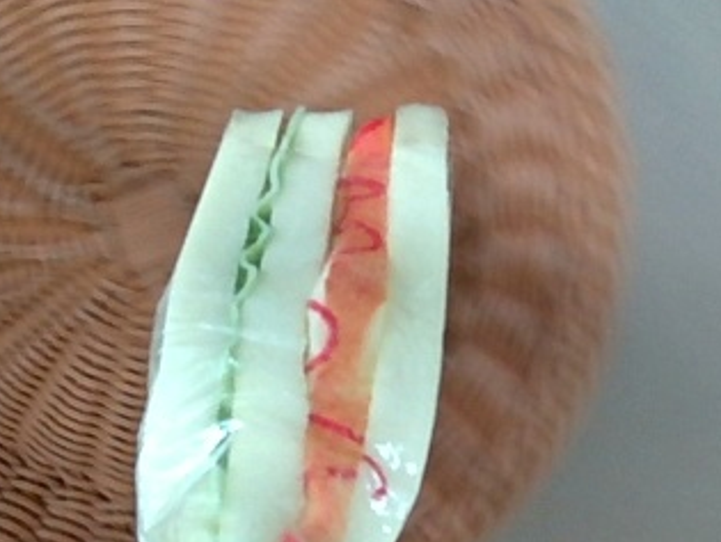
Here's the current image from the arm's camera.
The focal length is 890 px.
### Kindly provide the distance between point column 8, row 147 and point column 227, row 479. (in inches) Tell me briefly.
They're about 8.5 inches apart.

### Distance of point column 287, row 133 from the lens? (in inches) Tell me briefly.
Roughly 6.6 inches.

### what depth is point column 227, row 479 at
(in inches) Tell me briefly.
5.2 inches or so.

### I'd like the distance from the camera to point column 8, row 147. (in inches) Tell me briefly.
That's 12.0 inches.

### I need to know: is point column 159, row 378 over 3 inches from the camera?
yes

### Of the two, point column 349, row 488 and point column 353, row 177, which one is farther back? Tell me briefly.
point column 353, row 177

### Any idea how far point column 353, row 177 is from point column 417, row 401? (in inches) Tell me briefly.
Roughly 1.7 inches in a straight line.

